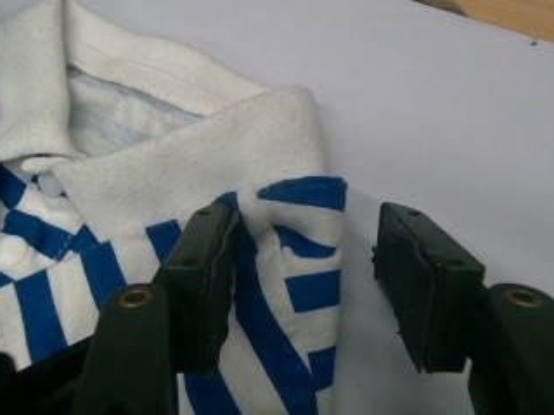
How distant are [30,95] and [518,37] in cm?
18.4

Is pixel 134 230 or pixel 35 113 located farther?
pixel 35 113

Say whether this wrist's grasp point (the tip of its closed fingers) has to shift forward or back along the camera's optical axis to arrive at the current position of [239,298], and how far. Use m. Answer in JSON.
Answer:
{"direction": "back", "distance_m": 0.025}

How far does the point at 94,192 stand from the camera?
0.092 meters

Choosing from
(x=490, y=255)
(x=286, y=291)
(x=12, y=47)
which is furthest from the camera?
(x=12, y=47)

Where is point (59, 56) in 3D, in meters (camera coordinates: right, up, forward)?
(-0.079, 0.055, 0.136)

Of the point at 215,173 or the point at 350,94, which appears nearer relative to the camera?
the point at 215,173

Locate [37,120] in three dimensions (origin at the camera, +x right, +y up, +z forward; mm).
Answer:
(-78, 28, 120)

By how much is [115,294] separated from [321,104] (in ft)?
0.326

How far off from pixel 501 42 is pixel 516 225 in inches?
3.12

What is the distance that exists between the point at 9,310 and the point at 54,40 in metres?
0.103

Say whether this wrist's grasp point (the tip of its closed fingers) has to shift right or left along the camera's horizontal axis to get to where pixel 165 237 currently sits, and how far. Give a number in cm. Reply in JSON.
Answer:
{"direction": "left", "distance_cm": 3.5}

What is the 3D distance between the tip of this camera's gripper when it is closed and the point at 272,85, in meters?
0.060

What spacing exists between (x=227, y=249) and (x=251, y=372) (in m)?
0.028

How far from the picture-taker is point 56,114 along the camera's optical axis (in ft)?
0.403

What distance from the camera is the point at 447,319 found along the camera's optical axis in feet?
0.228

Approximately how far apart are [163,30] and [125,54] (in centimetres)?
2.1

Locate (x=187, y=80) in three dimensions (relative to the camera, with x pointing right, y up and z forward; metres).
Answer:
(-0.033, 0.047, 0.139)

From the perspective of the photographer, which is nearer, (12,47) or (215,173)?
(215,173)

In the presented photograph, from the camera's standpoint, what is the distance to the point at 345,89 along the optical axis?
140mm

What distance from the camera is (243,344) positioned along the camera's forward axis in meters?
0.085

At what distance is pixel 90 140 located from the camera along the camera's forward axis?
131mm

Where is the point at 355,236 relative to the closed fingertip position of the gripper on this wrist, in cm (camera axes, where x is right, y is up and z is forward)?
(1.6, -0.2, 0.3)

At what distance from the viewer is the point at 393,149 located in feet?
0.419

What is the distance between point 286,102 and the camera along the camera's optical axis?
9.7cm

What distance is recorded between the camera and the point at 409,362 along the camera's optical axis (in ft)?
0.327

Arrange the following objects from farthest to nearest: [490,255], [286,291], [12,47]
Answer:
[12,47]
[490,255]
[286,291]
